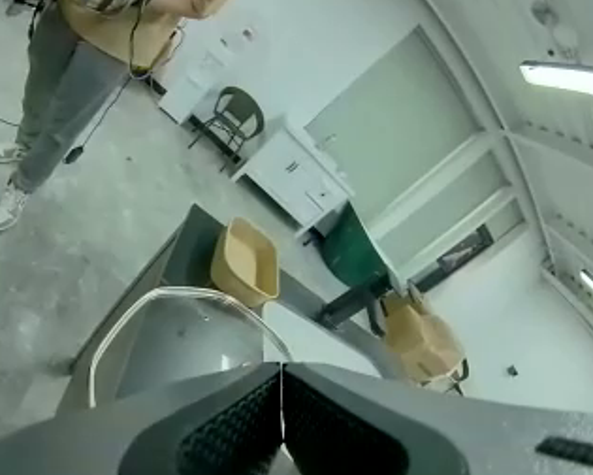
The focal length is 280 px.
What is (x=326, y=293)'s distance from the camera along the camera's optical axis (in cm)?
283.7

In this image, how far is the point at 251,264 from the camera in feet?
1.752

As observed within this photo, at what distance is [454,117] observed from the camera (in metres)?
3.111

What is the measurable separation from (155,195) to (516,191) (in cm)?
451.8

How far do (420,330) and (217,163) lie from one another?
2.734 metres

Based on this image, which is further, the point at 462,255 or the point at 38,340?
the point at 462,255

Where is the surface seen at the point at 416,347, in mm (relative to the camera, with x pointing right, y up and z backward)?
(1233, -1132, -2705)

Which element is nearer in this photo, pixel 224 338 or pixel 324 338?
pixel 224 338

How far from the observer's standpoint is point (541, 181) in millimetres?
3267

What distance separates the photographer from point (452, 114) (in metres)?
3.081

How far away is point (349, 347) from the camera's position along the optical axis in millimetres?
660

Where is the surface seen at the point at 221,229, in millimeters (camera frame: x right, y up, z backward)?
(-146, 16, -538)

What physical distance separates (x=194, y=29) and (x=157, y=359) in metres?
3.153

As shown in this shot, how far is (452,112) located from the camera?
3.067 m

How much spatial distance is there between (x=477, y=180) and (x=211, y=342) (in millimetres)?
4213

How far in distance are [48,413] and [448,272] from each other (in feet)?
16.436

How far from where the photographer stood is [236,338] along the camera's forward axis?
387 mm

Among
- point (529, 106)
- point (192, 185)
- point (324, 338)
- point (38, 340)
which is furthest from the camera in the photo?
point (529, 106)

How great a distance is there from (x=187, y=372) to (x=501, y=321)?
5.897m

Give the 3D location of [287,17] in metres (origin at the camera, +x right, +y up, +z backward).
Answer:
(-0.076, 2.184, -2.374)

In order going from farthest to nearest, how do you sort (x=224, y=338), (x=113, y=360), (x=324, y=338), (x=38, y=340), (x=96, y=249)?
(x=96, y=249)
(x=38, y=340)
(x=324, y=338)
(x=224, y=338)
(x=113, y=360)

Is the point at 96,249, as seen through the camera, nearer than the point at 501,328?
Yes

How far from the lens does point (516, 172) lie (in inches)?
132.57
